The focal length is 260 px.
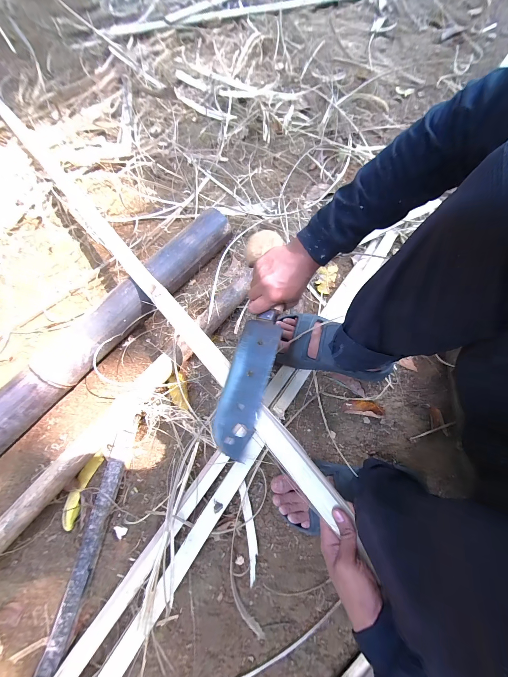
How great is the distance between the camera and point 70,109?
2.487 ft

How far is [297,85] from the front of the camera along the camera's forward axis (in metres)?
0.823

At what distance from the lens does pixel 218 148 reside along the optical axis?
2.392ft

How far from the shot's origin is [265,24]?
0.890 m

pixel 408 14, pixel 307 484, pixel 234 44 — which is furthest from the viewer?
pixel 408 14

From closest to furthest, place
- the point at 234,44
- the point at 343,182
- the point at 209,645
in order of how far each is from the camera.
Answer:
the point at 209,645, the point at 343,182, the point at 234,44

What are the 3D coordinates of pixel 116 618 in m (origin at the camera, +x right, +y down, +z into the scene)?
(-0.228, 0.466, 0.425)

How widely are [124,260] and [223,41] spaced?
0.930 metres

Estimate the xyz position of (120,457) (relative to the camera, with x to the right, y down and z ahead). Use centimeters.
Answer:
(-26.1, 23.2, 50.0)

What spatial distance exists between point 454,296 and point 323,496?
0.987ft

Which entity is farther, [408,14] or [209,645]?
[408,14]

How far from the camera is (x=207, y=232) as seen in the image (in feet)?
1.852

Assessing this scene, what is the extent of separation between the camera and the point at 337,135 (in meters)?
0.745

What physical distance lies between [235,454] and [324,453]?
0.706 ft

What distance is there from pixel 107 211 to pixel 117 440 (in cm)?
57.9

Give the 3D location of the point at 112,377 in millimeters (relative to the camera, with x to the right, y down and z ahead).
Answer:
(-305, 84, 553)

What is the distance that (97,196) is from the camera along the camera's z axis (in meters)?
0.691

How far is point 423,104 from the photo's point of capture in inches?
33.08

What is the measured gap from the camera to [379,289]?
276 millimetres

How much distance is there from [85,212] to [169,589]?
0.839 meters

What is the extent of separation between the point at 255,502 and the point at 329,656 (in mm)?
254

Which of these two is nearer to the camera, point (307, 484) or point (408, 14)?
point (307, 484)
